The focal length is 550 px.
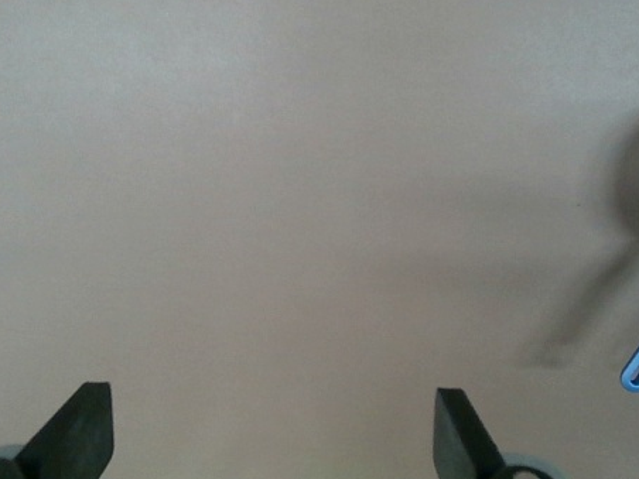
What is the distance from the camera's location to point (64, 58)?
61.5 cm

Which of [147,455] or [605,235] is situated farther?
[147,455]

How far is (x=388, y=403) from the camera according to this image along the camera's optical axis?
706 mm

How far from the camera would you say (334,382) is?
70.1 cm

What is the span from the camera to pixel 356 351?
2.267 ft

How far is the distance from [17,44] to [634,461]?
2.998 ft

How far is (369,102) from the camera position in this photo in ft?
2.040

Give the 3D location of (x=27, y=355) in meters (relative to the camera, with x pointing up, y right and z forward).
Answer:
(-0.149, -0.376, 0.701)

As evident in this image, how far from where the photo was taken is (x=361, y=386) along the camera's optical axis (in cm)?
70.2

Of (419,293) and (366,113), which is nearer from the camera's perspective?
(366,113)

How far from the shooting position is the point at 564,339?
68.3 centimetres

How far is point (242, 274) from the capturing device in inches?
26.40

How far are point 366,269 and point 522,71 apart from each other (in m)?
0.288

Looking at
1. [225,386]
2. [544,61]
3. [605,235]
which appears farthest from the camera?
[225,386]

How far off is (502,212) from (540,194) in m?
0.048

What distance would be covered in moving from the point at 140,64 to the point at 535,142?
463 millimetres

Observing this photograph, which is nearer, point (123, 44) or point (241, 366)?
point (123, 44)

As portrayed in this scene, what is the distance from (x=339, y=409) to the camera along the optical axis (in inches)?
27.92

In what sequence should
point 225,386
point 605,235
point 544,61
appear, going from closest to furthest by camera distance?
point 544,61 < point 605,235 < point 225,386

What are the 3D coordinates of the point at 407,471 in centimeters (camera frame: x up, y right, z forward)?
(-30.1, 11.5, 72.8)

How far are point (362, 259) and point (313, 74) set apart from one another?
0.225m

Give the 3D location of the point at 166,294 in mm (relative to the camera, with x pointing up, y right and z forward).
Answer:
(-68, -190, 679)

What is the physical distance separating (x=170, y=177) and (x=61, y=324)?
0.785ft
